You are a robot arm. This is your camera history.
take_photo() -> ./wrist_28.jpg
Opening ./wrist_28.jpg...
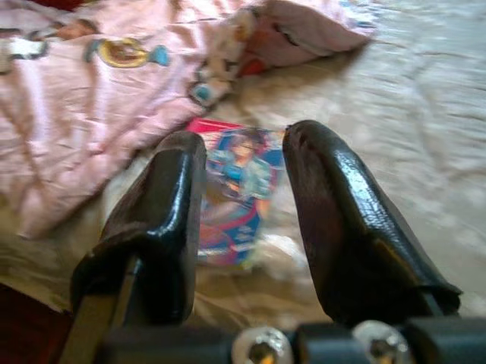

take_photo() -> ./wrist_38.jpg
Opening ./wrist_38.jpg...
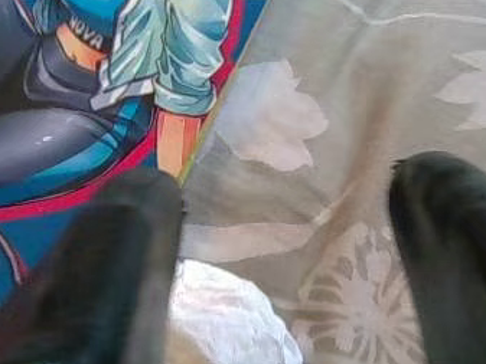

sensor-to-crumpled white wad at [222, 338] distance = 14.1 cm
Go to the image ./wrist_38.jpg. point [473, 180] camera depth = 8.3 cm
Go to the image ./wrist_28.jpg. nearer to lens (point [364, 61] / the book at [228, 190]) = the book at [228, 190]
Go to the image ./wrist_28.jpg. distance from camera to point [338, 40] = 53.8 cm
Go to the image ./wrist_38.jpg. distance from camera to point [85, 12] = 18.5 cm
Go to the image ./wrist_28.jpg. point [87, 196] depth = 34.5 cm
